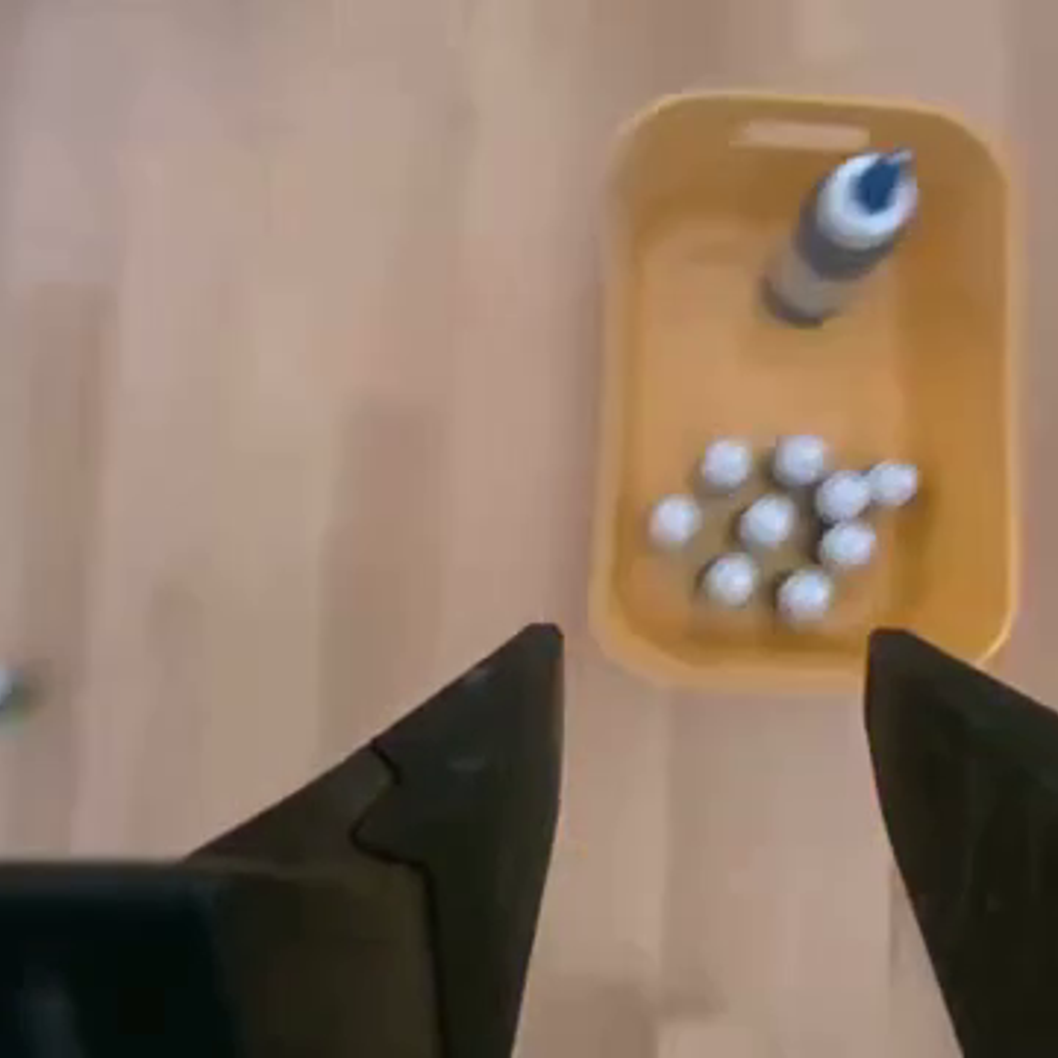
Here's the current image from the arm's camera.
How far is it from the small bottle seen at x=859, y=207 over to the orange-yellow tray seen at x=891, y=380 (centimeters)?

about 10.9 centimeters

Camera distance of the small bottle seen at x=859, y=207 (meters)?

about 0.309 meters

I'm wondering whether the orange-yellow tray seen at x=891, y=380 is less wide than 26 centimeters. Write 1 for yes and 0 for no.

1

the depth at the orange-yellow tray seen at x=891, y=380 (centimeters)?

about 40.3 centimeters

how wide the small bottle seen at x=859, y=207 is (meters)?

about 0.031 meters

